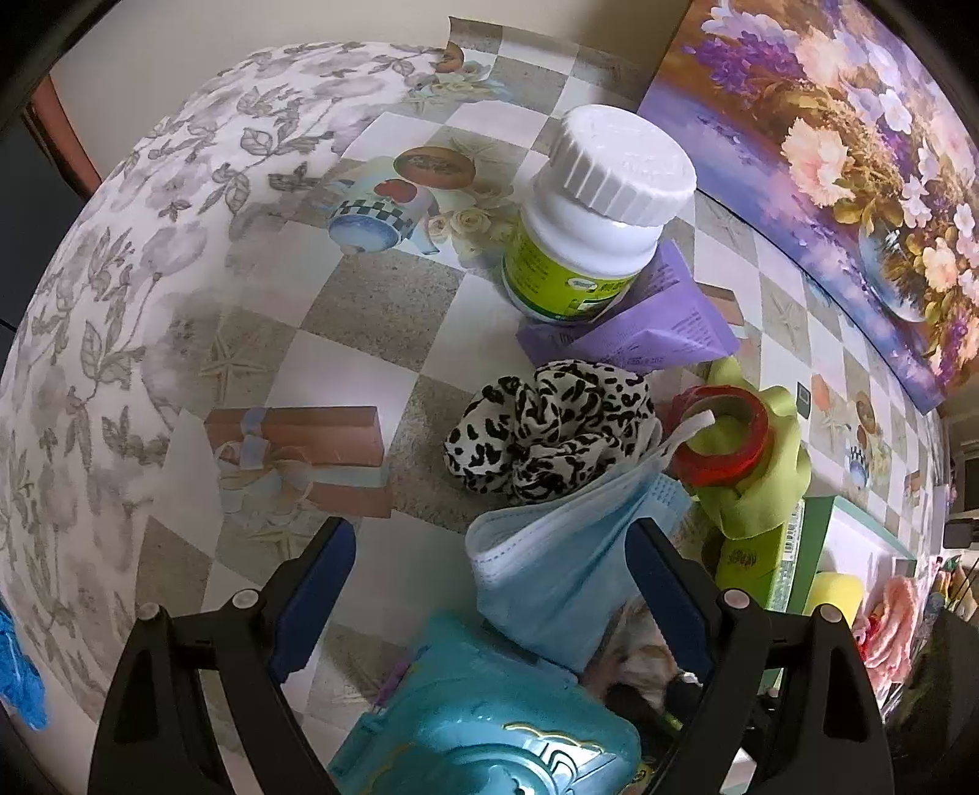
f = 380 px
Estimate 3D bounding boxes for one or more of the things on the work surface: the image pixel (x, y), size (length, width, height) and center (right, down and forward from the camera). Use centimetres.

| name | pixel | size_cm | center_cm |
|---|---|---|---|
| white pill bottle | [594, 216] | [5.0, 5.0, 10.2] | [3.8, -6.7, 14.4] |
| leopard print scrunchie | [543, 439] | [8.3, 4.8, 4.5] | [2.3, 1.3, 15.1] |

